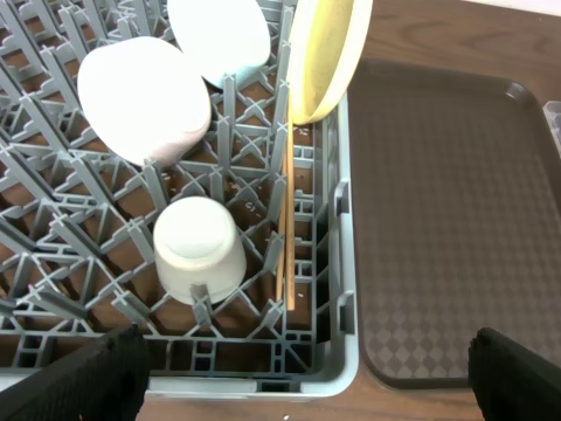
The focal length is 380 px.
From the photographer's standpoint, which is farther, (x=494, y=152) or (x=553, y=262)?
(x=494, y=152)

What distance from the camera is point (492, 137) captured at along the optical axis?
0.490 metres

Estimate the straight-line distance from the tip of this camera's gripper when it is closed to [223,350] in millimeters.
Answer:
261

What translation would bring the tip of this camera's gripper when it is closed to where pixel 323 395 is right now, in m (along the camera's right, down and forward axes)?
(0.022, 0.087, 0.150)

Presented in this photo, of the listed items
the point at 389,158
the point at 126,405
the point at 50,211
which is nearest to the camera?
the point at 126,405

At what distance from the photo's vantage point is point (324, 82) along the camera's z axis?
355 millimetres

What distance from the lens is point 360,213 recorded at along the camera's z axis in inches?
16.45

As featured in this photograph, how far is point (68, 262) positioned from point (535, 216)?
1.688ft

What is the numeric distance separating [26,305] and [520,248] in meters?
0.503

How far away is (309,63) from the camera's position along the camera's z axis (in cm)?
39.6

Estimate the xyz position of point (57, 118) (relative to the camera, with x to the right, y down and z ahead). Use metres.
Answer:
(-0.232, -0.096, 0.413)

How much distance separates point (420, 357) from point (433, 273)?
90mm

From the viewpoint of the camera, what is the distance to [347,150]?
333 mm

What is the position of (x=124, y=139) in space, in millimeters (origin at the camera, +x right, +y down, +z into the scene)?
(-130, -59, 328)

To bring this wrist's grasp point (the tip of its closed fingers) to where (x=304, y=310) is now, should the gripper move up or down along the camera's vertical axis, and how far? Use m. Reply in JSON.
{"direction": "down", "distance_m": 0.060}

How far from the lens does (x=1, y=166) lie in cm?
39.3

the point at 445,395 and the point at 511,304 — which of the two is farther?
the point at 511,304

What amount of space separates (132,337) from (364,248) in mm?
331

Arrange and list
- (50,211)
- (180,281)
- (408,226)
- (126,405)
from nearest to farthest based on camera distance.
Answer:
(126,405) < (180,281) < (50,211) < (408,226)

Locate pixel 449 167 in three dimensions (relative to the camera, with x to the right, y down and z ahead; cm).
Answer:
(21.1, -5.3, 45.9)

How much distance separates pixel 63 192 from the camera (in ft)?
1.251

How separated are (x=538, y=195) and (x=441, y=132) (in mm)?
147

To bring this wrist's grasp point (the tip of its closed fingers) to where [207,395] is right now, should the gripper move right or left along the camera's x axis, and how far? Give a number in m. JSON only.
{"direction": "left", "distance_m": 0.056}

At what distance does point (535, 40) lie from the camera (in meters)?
0.591

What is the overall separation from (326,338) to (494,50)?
525 millimetres

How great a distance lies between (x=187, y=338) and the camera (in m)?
0.329

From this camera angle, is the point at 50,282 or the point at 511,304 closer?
the point at 50,282
